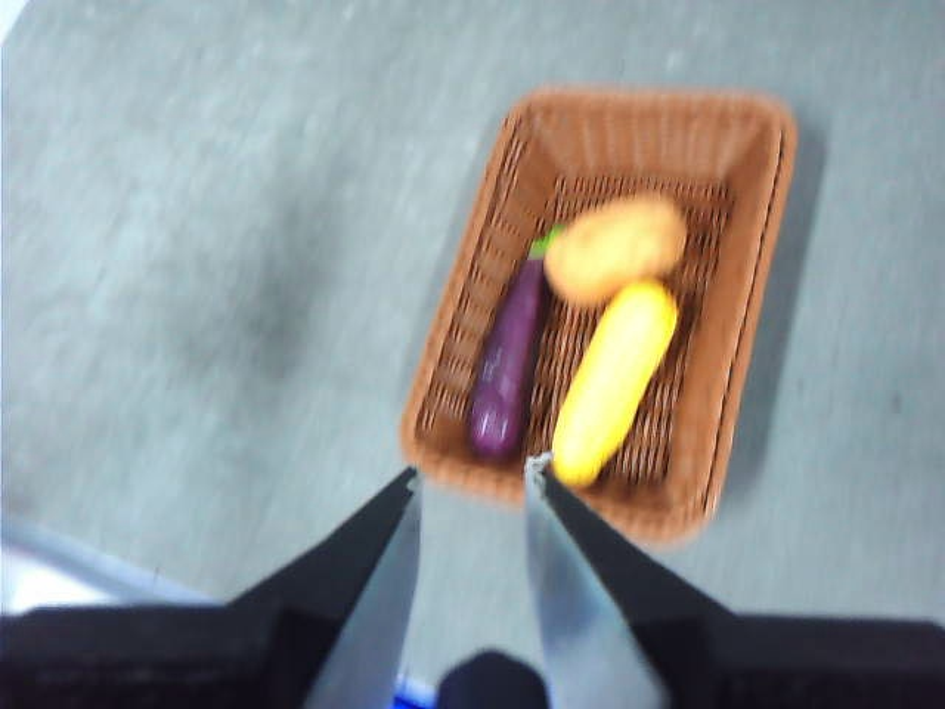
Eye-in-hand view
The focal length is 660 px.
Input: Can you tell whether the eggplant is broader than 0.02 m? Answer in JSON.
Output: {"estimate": true}
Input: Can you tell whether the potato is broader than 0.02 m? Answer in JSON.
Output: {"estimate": true}
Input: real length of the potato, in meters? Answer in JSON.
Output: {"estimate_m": 0.095}
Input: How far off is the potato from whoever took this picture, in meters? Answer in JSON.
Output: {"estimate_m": 0.414}
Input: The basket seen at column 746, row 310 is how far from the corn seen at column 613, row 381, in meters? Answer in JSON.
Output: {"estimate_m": 0.086}
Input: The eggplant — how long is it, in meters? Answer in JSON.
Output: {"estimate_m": 0.145}
